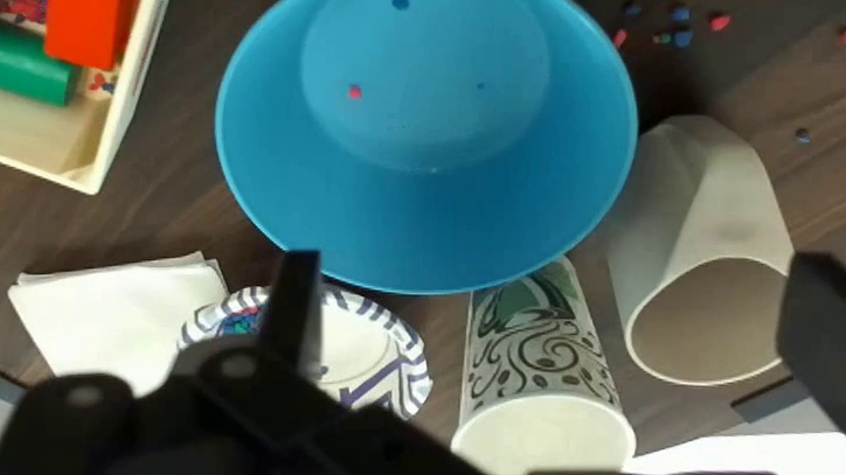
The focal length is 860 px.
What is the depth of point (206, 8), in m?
0.394
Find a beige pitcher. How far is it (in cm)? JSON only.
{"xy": [704, 255], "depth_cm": 35.2}
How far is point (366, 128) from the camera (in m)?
0.428
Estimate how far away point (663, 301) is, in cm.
43.4
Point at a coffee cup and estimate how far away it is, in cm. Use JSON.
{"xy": [534, 354], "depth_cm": 41.1}
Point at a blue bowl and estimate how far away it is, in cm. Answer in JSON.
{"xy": [430, 221], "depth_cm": 43.3}
